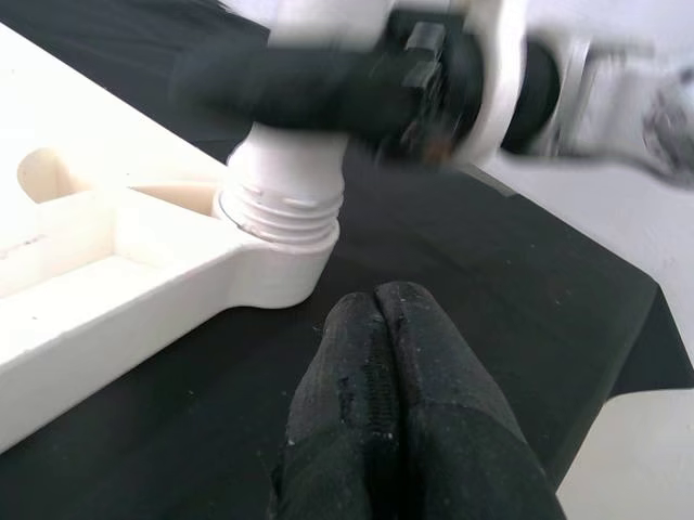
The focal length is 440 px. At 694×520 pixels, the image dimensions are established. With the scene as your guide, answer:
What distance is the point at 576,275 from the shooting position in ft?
1.42

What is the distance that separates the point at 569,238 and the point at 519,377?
0.868ft

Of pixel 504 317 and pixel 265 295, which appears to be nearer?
pixel 265 295

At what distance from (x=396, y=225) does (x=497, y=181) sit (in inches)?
8.63

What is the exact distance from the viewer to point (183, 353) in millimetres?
209

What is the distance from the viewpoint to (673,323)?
0.45 meters

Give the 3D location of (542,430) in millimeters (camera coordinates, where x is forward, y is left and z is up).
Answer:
(266, -117, -104)

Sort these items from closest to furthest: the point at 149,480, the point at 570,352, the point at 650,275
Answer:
the point at 149,480, the point at 570,352, the point at 650,275

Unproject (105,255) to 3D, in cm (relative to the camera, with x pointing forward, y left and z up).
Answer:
(22.8, 12.7, 0.2)

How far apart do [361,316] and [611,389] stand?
0.32 meters

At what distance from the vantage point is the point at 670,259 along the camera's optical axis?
0.44 metres

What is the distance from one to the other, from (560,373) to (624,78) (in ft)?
0.68

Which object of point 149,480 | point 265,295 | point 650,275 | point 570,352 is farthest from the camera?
point 650,275

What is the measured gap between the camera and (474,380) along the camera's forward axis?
6.4 cm

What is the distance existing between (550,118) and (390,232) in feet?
0.66

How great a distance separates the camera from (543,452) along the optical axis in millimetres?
254

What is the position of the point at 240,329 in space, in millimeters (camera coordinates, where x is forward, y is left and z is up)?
(230, 57, -37)

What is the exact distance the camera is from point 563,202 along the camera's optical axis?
49.6 cm

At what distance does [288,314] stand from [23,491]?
5.31 inches

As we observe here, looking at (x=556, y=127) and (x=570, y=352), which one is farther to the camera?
(x=570, y=352)

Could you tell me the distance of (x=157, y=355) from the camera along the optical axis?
0.20 m

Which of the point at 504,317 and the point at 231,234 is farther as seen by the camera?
the point at 504,317

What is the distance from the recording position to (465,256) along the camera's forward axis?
39.0 cm
